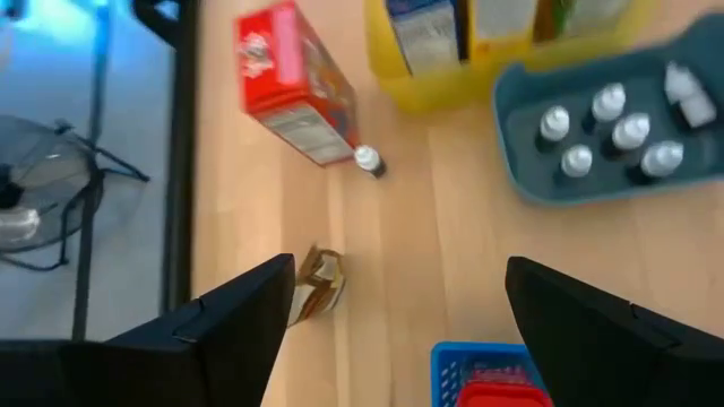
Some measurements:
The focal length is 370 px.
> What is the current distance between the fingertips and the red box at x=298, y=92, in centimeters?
15.1 centimetres
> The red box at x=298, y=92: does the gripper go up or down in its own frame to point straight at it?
up
